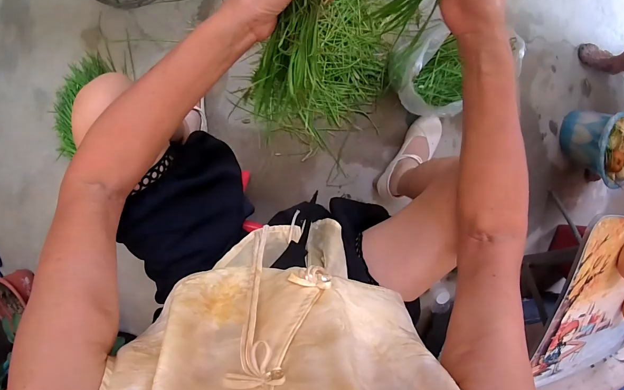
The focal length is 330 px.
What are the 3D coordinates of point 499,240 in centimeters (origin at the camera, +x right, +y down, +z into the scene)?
(20.2, 4.8, 30.7)

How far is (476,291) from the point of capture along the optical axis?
0.273m

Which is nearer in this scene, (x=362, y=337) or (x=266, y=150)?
(x=362, y=337)

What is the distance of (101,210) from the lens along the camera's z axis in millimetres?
255

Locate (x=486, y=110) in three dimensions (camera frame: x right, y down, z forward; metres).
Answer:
(0.169, -0.084, 0.277)

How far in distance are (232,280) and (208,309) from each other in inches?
2.00

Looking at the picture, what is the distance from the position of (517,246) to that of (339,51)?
23.08 inches

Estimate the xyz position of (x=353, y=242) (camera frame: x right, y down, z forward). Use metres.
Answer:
(0.065, 0.075, 0.507)

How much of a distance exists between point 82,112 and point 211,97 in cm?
46.8

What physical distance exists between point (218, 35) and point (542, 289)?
124.1 centimetres

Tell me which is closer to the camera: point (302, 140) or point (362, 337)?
point (362, 337)

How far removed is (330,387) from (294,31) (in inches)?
12.69

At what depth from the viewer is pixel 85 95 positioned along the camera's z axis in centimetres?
29.1

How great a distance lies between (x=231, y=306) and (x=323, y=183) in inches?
23.73

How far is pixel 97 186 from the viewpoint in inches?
10.52

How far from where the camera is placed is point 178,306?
0.730 ft

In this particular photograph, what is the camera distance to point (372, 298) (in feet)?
1.027

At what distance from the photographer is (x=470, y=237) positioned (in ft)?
1.105

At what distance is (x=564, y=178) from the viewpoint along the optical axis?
889 millimetres

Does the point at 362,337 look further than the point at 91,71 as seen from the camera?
No

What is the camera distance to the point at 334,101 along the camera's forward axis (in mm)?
759
